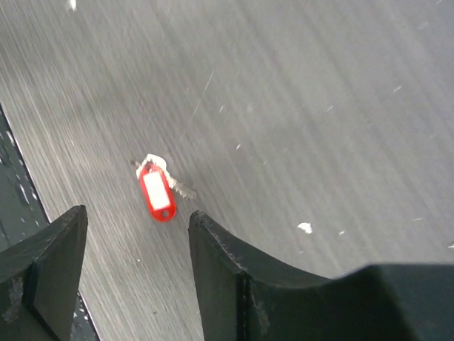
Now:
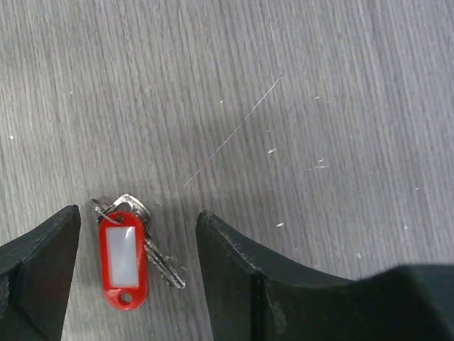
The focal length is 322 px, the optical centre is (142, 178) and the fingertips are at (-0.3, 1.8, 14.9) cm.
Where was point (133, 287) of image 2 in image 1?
[167, 206]
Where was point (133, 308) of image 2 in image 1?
[171, 219]
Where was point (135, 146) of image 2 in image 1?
[146, 127]
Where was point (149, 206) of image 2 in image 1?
[164, 157]
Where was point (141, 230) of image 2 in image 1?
[163, 173]
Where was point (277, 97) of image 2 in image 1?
[216, 78]
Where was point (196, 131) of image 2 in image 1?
[178, 109]
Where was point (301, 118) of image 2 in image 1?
[233, 87]
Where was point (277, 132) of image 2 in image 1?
[222, 97]
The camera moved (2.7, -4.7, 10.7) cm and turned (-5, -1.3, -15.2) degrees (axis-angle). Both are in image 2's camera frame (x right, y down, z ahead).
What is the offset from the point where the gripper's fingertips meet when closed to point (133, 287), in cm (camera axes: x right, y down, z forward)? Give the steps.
In image 1: (167, 206)
Lens distortion: small
Without the rotation = (167, 206) rotated by (5, 1.3, 15.2) degrees = (170, 185)
Shift in y = 185 - 287 = -102 px
Pixels from centre = 185 - 178 = 7 px
Depth = (focal length × move down - pixels from centre × move ahead) / shift = (322 × (-4.7) - 7 × 10.7) / (-102) = (-1513.4 - 74.9) / (-102) = -1588.3 / (-102) = 15.6 cm
Right of the camera = (x - centre x) × depth / focal length = (133 - 142) × 15.6 / 322 = -0.4 cm
Down from the camera = (y - centre y) × depth / focal length = (287 - 178) × 15.6 / 322 = 5.3 cm
From the fingertips = (right, down, depth) - fingertips = (-0.4, 5.3, 15.6) - (-0.3, 1.8, 14.9) = (-0.1, 3.5, 0.7) cm
Is that point where the fingertips would close? no
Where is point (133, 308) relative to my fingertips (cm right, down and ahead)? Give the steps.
In image 1: (171, 219)
Lens distortion: small
Without the rotation = (171, 219) rotated by (5, 1.3, 15.2) degrees = (170, 198)
Shift in y = 198 - 308 = -110 px
Pixels from centre = 198 - 178 = 20 px
Depth = (focal length × move down - pixels from centre × move ahead) / shift = (322 × (-4.7) - 20 × 10.7) / (-110) = (-1513.4 - 214) / (-110) = -1727.4 / (-110) = 15.7 cm
Right of the camera = (x - centre x) × depth / focal length = (133 - 142) × 15.7 / 322 = -0.4 cm
Down from the camera = (y - centre y) × depth / focal length = (308 - 178) × 15.7 / 322 = 6.3 cm
From the fingertips = (right, down, depth) - fingertips = (-0.4, 6.3, 15.7) - (-0.3, 1.8, 14.9) = (-0.1, 4.5, 0.8) cm
Is that point where the fingertips would close? no
